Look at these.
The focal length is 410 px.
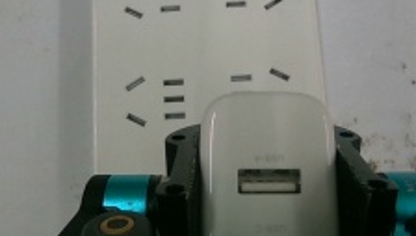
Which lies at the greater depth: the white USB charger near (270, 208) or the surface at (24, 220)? the surface at (24, 220)
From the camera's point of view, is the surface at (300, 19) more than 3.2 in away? yes
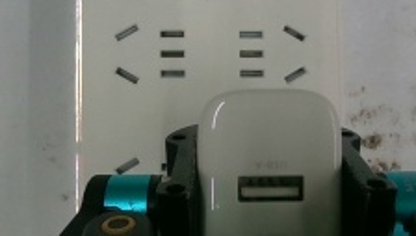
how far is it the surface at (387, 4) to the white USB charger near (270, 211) ~4.8 in
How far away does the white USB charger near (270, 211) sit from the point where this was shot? ~3.3 in
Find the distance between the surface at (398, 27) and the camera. ~6.5 in
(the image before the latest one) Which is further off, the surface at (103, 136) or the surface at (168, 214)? the surface at (103, 136)
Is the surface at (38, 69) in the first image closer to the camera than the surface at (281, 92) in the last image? no
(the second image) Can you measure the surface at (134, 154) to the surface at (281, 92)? ~2.3 in
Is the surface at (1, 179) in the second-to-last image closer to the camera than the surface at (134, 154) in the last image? no
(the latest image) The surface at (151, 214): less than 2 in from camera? no
